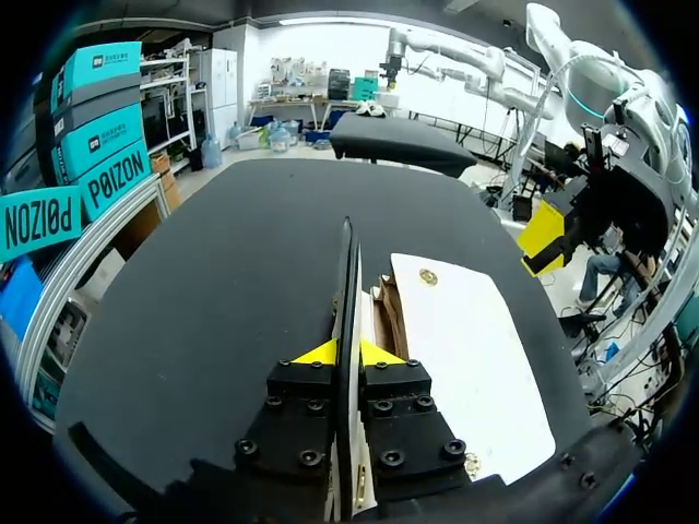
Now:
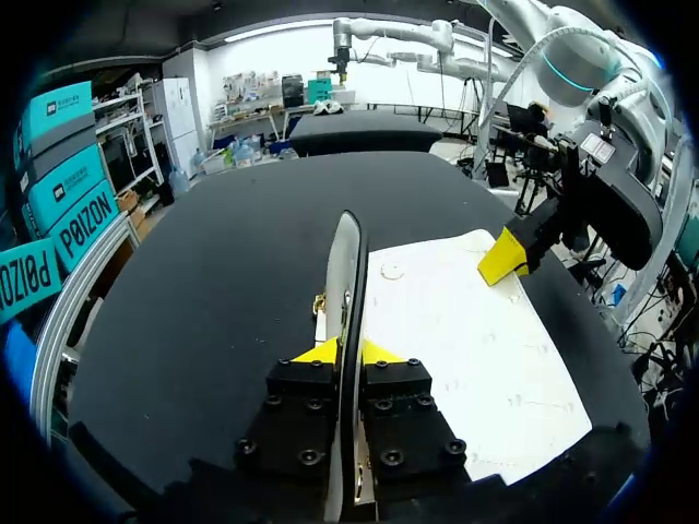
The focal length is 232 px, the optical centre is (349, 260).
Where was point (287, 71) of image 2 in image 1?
[336, 65]
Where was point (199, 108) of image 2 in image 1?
[243, 83]
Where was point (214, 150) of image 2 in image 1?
[251, 126]
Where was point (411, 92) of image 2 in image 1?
[454, 108]
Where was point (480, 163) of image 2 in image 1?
[508, 193]
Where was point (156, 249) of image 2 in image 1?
[186, 223]
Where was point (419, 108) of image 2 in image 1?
[460, 126]
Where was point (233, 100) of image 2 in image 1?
[278, 82]
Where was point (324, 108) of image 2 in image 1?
[367, 110]
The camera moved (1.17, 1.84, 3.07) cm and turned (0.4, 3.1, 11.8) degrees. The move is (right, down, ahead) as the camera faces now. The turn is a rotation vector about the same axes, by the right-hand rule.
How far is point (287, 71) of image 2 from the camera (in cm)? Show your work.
Same point in image 1: (336, 65)
Lens distortion: too large to triangulate
Estimated depth ≈ 337.7 cm
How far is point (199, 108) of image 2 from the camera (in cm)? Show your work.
Same point in image 1: (243, 83)
Lens distortion: too large to triangulate
Estimated depth ≈ 306.0 cm
